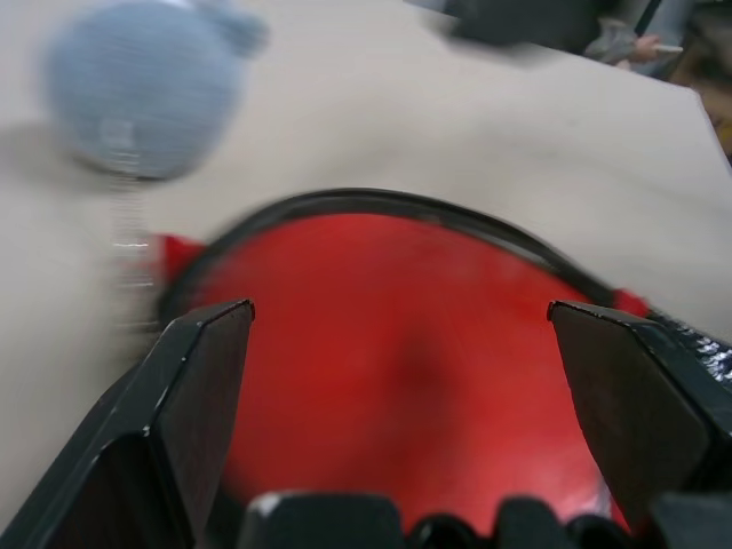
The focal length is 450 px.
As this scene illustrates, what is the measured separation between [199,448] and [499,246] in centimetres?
17.1

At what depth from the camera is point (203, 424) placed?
0.070 meters

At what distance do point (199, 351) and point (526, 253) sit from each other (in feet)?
0.561

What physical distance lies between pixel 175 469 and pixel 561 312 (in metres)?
0.082

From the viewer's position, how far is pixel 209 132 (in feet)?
0.731

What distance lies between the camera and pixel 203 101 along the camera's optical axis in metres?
0.213

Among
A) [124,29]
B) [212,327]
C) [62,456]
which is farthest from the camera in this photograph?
[124,29]

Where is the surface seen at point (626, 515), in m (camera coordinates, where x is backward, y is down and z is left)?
(-0.072, 0.039, -0.042)

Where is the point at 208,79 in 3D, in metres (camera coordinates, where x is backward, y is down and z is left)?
(-0.210, -0.092, 0.074)

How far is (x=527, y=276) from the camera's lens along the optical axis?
19.9 centimetres

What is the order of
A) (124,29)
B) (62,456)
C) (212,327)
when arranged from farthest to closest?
1. (124,29)
2. (212,327)
3. (62,456)

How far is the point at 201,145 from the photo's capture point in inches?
8.89

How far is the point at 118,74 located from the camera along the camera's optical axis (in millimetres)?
195

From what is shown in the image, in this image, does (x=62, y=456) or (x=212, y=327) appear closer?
(x=62, y=456)

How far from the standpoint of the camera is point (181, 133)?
0.709 feet

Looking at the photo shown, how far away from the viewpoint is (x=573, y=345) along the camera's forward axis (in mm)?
94

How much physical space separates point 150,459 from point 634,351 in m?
0.074

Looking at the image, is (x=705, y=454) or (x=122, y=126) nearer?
(x=705, y=454)

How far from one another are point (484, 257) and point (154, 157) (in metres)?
0.164

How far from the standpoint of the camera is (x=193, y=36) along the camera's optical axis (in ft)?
0.658

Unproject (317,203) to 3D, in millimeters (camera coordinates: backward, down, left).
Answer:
(-202, -32, 22)

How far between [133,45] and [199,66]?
2.8cm
